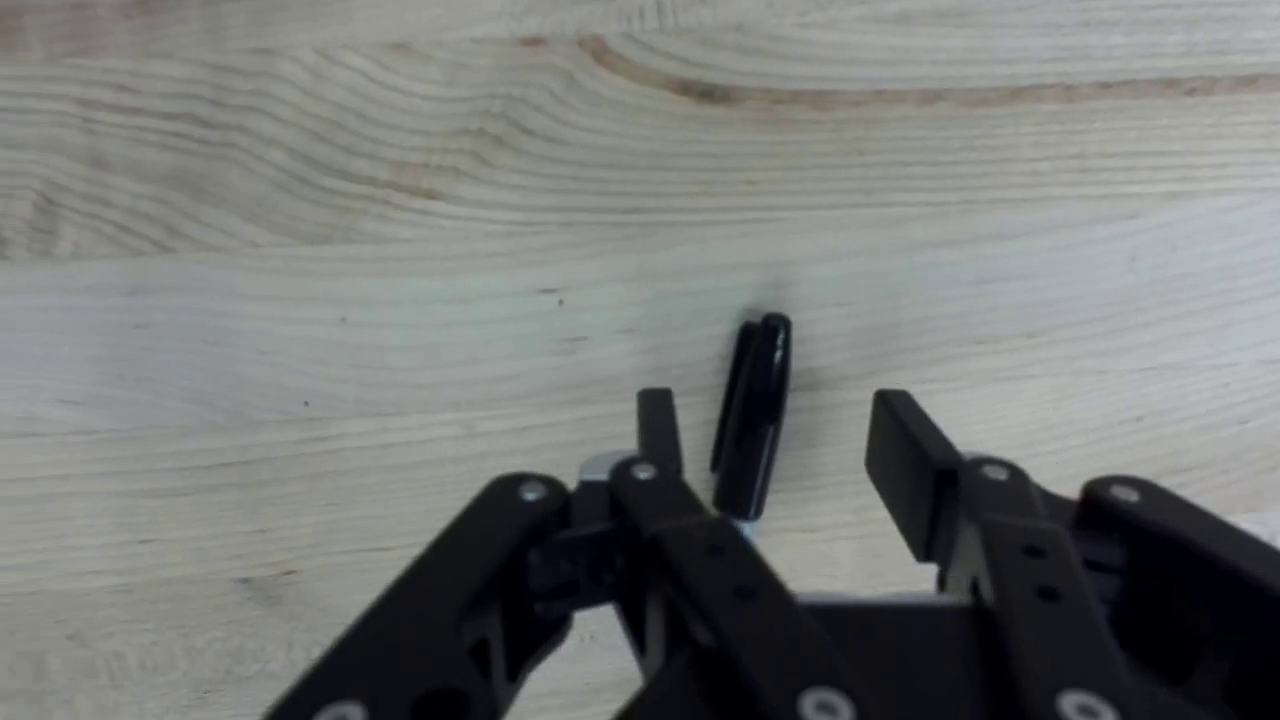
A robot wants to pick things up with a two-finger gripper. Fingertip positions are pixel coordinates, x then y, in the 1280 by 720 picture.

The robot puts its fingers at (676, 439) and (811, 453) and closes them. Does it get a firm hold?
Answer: Yes

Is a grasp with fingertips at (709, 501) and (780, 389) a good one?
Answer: No

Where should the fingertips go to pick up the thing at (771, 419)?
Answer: [[728, 561], [769, 245]]

